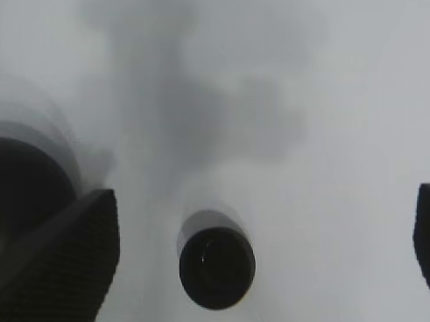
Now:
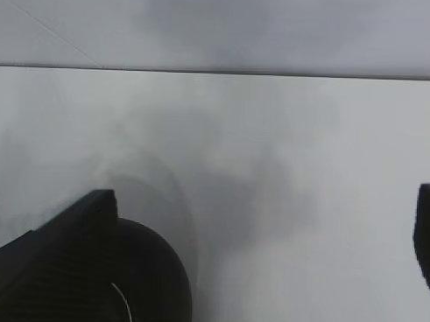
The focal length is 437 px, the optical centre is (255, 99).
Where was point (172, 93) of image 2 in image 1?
out of view
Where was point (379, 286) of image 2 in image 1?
[355, 141]
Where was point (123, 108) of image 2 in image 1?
out of view
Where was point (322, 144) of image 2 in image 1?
out of view
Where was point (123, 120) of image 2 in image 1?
out of view
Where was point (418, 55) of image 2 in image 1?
out of view
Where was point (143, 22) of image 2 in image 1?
out of view
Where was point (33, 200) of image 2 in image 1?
out of view
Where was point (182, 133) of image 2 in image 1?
out of view
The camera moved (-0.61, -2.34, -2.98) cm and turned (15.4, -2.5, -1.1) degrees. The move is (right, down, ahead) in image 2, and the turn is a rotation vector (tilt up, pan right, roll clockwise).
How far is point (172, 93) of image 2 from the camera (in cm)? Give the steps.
Match in image 1: out of view, so can't triangulate
Depth by eye ~ 43.7 cm
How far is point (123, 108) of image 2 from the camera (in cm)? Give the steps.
Match in image 1: out of view, so can't triangulate
Depth by eye ~ 44.4 cm
